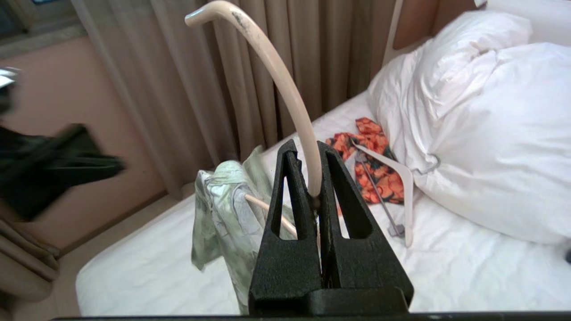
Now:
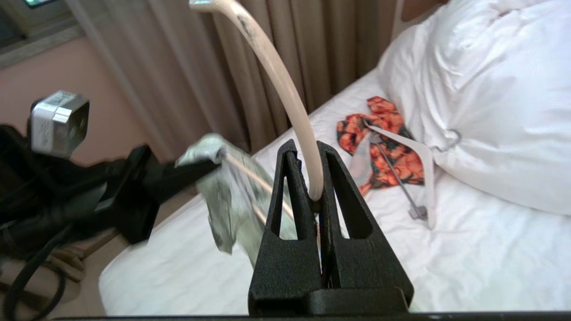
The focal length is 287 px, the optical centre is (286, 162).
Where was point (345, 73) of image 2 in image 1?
[336, 93]
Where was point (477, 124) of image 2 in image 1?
[455, 151]
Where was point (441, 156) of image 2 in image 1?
[421, 178]
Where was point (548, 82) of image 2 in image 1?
[518, 118]
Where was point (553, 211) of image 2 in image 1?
[519, 237]
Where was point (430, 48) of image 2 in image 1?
[416, 77]
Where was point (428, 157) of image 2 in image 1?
[409, 179]
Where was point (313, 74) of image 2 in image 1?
[306, 91]
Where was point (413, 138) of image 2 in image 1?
[396, 159]
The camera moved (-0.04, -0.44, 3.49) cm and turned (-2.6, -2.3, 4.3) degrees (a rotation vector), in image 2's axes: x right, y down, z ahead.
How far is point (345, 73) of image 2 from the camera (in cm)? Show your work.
In image 1: (336, 93)
Lens distortion: small
Without the rotation = (336, 93) rotated by (2.6, 2.3, -4.3) degrees = (343, 74)
Parallax in x = 343 - 345 = -2 px, too small to triangulate
Depth ≈ 205.5 cm
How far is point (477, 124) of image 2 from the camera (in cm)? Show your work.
In image 1: (455, 151)
Lens distortion: small
Without the rotation = (455, 151) rotated by (2.6, 2.3, -4.3) degrees = (470, 124)
Parallax in x = 470 - 477 = -7 px, too small to triangulate
Depth ≈ 82.5 cm
